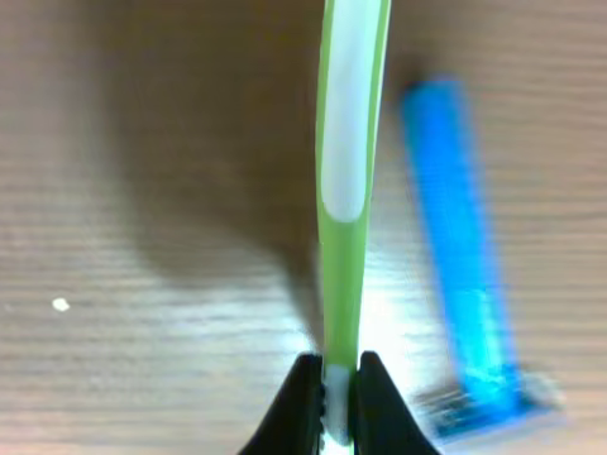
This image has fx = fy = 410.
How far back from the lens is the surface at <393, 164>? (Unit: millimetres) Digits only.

107

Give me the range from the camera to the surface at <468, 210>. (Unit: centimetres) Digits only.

10.6

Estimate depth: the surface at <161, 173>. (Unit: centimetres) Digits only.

10.4

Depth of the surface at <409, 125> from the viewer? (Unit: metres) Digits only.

0.101

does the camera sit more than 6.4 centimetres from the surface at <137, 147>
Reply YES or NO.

YES

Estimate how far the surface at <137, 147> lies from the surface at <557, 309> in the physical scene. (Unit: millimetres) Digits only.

134

